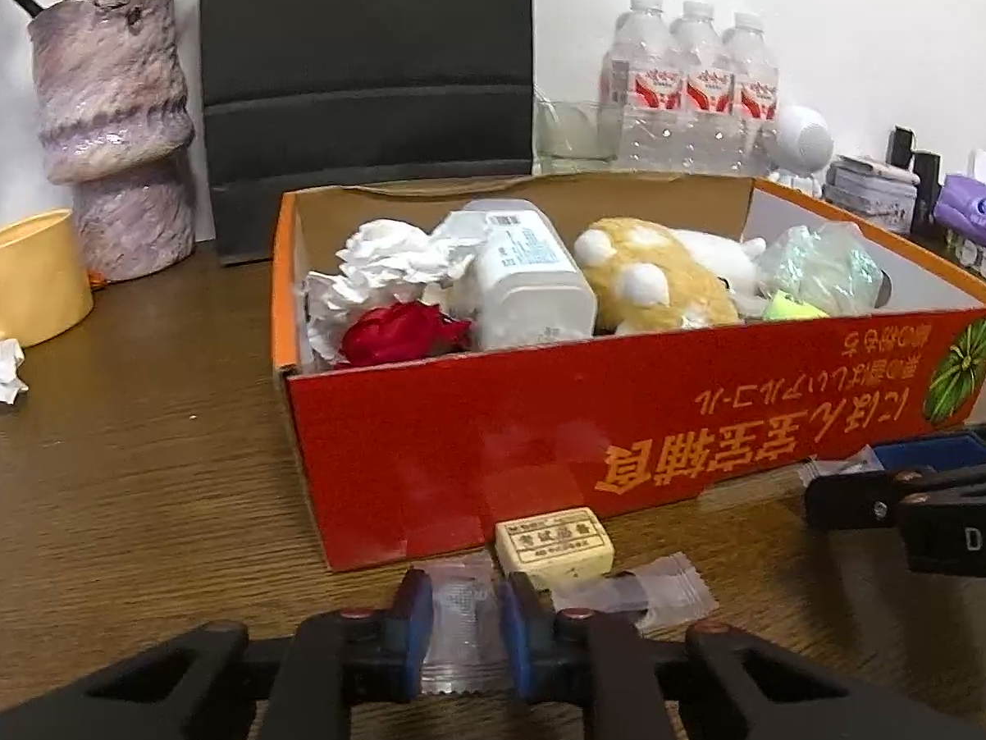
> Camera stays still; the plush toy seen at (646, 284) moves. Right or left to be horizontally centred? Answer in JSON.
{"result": "left"}
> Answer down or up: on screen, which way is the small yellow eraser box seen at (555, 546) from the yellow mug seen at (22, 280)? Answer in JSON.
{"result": "down"}
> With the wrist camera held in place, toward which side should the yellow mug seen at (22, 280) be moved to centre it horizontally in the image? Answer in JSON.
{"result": "right"}
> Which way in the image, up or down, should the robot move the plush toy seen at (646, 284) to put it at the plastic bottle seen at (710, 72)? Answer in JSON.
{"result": "up"}
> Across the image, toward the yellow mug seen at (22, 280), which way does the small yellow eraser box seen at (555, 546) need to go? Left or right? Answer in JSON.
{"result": "left"}
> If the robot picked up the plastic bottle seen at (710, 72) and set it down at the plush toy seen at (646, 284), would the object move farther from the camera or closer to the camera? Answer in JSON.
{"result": "closer"}
